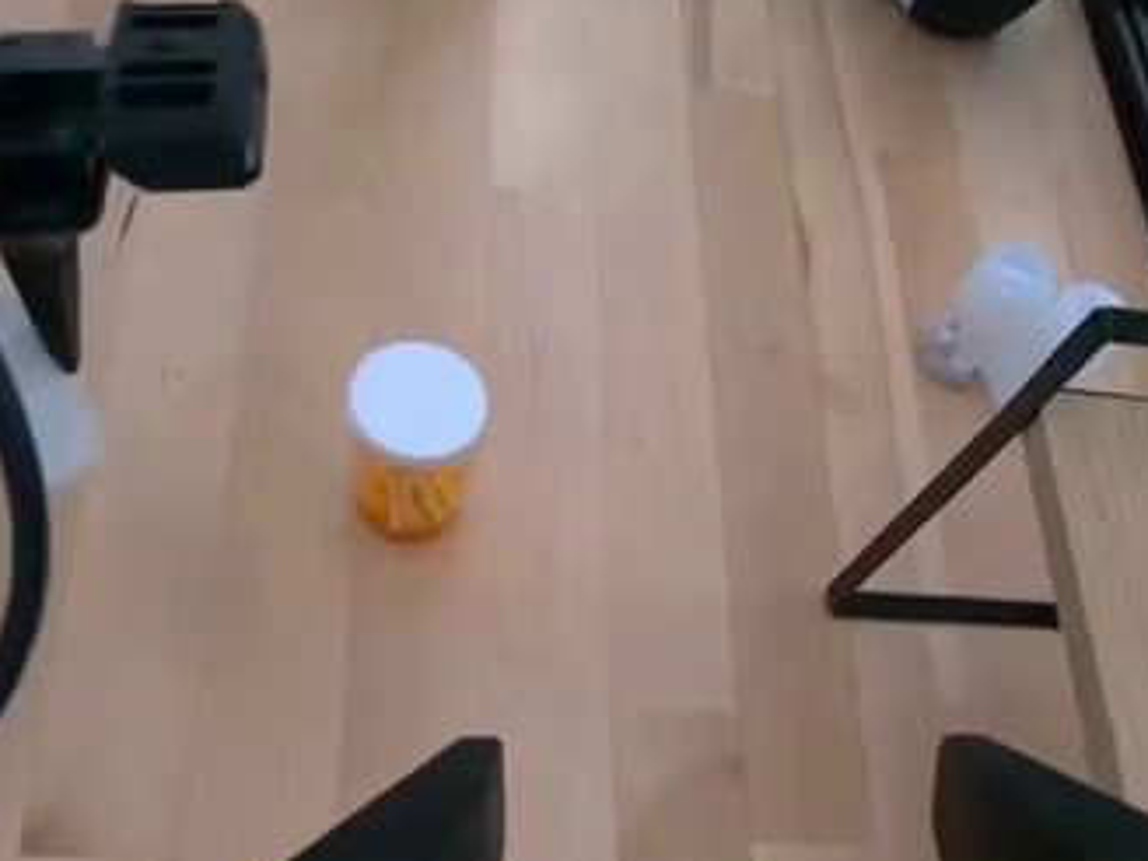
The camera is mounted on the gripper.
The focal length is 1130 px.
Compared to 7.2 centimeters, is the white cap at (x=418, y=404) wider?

no

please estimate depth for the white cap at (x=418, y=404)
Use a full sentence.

Measured from the camera, the white cap at (x=418, y=404) is 37 centimeters away.

